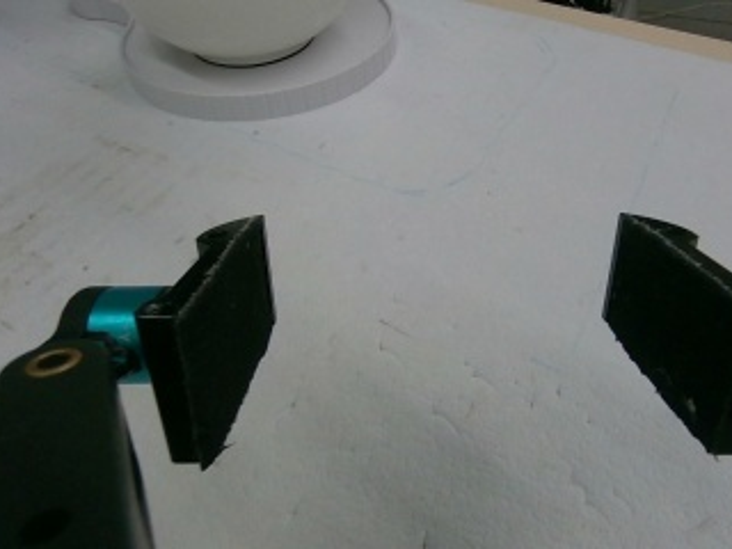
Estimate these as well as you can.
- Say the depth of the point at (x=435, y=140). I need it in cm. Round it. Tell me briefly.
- The point at (x=435, y=140) is at a depth of 25 cm.
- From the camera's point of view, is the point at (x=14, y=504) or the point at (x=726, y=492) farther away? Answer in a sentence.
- Between the point at (x=726, y=492) and the point at (x=14, y=504), the one lying at greater depth is the point at (x=726, y=492).
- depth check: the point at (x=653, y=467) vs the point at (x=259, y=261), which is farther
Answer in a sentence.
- Seen from the camera, of the point at (x=653, y=467) and the point at (x=259, y=261) the further one is the point at (x=653, y=467).
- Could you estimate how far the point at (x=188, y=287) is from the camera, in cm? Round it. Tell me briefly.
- The point at (x=188, y=287) is at a depth of 8 cm.
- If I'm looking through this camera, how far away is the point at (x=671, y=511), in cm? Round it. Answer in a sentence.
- The point at (x=671, y=511) lies at roughly 13 cm from the camera.
